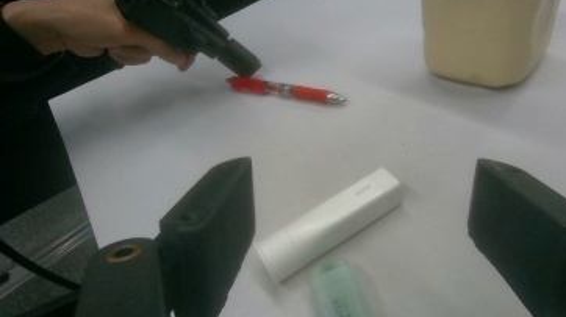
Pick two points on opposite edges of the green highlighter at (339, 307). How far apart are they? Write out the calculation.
True size ≈ 2.4 cm
Edge pixels: (317, 314), (366, 299)
Size in the image = √((366 - 317)² + (314 - 299)²) = 51 px
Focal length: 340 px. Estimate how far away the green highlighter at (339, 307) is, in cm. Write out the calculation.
Depth = focal length × true size / size in the image = 340 × 2.4 / 51 = 16.0 cm
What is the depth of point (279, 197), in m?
0.236
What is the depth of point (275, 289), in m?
0.187
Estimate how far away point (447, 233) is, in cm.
18.9
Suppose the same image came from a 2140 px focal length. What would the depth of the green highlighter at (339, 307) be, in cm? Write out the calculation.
Depth = focal length × true size / size in the image = 2140 × 2.4 / 51 = 100.7 cm
